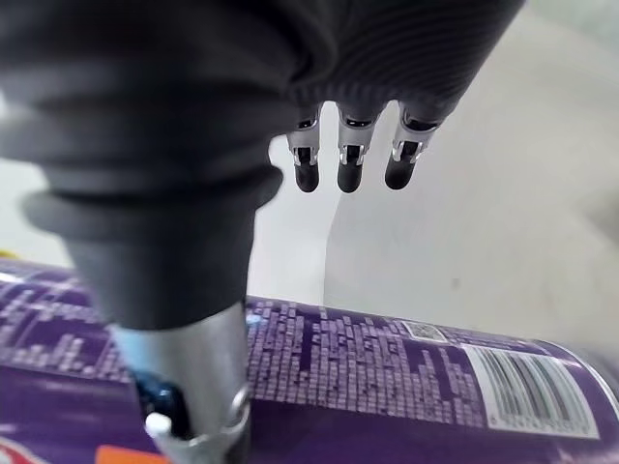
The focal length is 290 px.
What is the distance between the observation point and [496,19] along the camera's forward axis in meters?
0.06

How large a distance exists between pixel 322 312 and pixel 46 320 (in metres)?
0.09

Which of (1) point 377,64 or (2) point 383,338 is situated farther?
(2) point 383,338

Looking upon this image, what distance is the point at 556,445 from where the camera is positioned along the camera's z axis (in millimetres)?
92

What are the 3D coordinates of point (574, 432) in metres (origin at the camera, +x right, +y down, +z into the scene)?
(0.091, 0.063, 0.095)

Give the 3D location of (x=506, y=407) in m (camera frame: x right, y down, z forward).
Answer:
(0.069, 0.056, 0.098)

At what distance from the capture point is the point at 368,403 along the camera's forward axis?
94 millimetres

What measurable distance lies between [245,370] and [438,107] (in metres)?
0.10

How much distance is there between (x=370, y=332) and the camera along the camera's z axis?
0.11m

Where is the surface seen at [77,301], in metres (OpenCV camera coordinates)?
(-0.078, 0.020, 0.102)

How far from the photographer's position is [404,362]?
106mm

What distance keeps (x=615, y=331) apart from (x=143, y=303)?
0.869 feet

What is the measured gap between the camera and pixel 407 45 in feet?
0.21

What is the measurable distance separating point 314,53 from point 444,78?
0.130 ft

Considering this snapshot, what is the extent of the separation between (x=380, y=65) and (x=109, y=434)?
12.1 cm

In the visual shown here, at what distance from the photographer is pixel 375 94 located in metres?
0.08

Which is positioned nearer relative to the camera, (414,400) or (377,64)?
(377,64)

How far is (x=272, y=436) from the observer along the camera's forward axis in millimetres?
86

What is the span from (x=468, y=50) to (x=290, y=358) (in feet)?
0.33

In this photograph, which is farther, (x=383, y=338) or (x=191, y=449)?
(x=383, y=338)

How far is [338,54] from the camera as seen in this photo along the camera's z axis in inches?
2.56
